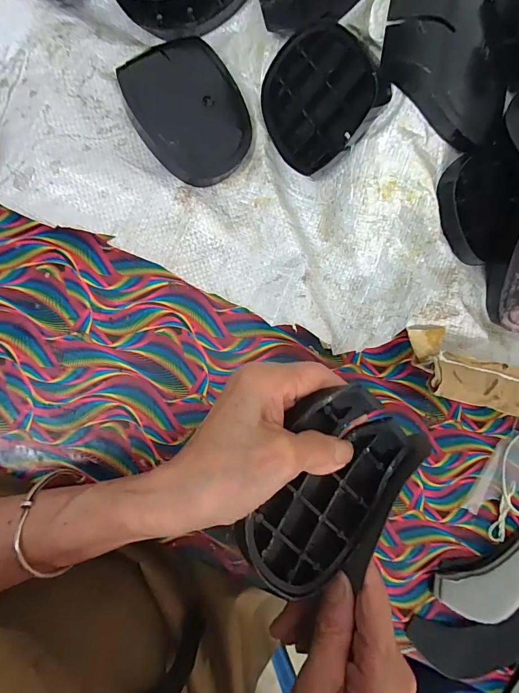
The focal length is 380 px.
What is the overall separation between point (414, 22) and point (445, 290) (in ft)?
0.567

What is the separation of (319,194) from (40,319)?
0.788 ft

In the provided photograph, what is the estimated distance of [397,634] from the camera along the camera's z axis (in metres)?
0.301

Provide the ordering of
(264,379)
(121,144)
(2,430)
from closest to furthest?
(264,379), (2,430), (121,144)

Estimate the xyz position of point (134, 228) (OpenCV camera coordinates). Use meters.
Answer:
(-0.096, -0.091, 0.294)

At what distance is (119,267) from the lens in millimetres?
302

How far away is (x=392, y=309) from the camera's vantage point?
0.958 ft

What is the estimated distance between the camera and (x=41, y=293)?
291 millimetres

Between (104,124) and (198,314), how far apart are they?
6.54 inches

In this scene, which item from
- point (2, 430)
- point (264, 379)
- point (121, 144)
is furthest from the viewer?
point (121, 144)

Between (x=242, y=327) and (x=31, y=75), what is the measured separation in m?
0.251

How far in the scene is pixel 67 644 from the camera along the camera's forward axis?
0.946ft

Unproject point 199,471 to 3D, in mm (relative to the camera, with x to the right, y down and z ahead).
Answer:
(-30, 62, 190)

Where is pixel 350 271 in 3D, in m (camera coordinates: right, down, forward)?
(0.075, -0.062, 0.316)

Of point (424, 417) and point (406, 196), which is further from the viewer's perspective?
point (424, 417)

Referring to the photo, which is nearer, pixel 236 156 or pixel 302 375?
pixel 302 375

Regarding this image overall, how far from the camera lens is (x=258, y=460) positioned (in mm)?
188

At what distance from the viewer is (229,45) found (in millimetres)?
331

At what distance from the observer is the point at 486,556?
31.5 centimetres

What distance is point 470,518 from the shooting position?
1.049 feet

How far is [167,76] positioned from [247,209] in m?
0.111

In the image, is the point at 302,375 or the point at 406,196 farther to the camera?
the point at 406,196

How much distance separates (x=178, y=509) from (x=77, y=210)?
0.228 m
